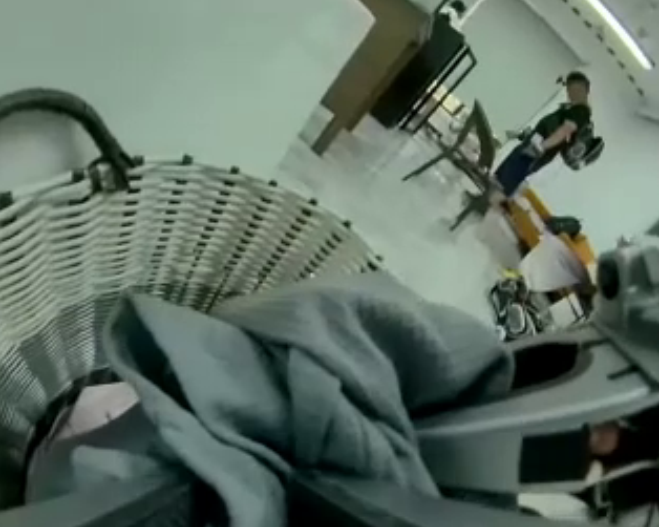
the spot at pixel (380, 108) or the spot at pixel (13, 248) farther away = the spot at pixel (380, 108)
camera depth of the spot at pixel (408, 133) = 339.8 centimetres
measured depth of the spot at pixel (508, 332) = 153.8 centimetres
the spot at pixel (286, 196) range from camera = 27.6 centimetres
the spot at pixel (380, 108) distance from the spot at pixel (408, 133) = 64.4 centimetres
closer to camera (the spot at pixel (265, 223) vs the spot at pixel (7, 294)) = the spot at pixel (7, 294)
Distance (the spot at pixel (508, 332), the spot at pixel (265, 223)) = 162.3 centimetres
